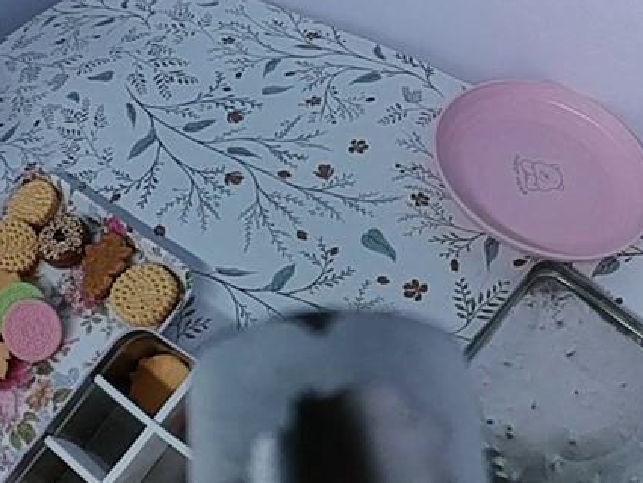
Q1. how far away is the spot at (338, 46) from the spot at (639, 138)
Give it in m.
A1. 0.319m

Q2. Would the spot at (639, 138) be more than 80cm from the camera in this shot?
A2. Nope

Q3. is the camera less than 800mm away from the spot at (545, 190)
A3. Yep

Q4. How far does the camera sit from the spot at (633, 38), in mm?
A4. 353mm

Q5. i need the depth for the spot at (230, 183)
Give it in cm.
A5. 41.1cm

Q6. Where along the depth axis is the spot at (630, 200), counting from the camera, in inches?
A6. 14.8in

